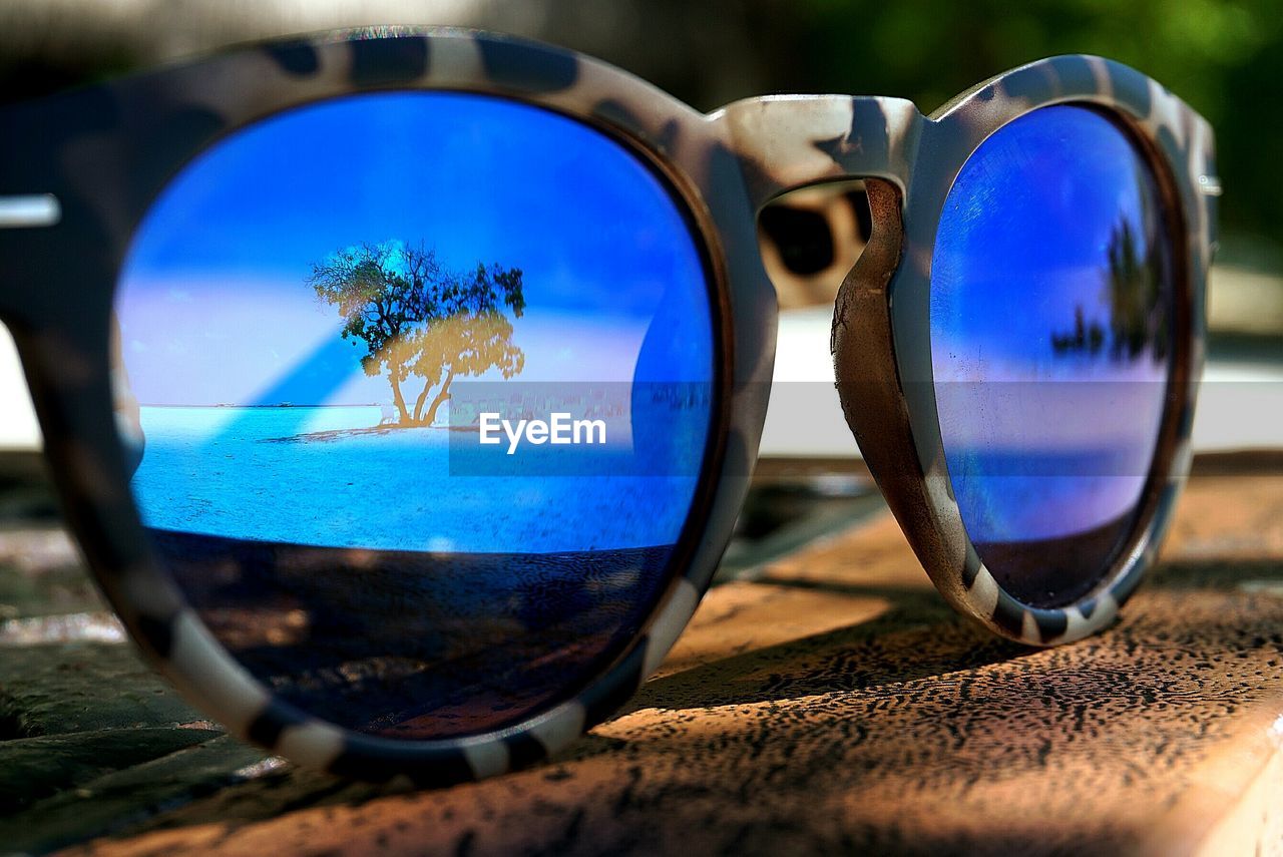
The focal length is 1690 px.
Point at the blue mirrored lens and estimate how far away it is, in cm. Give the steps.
Pixel: (418, 400)
Opposite edges: (393, 92), (444, 734)
Span in pixels = √((444 - 393)² + (734 - 92)²) = 644 px
Physical span ≈ 4.6 cm
Depth = focal length × physical span / span in pixels = 1690 × 4.6 / 644 = 12.1 cm
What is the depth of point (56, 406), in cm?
10.6
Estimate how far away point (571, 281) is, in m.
0.126
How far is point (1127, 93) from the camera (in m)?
0.154
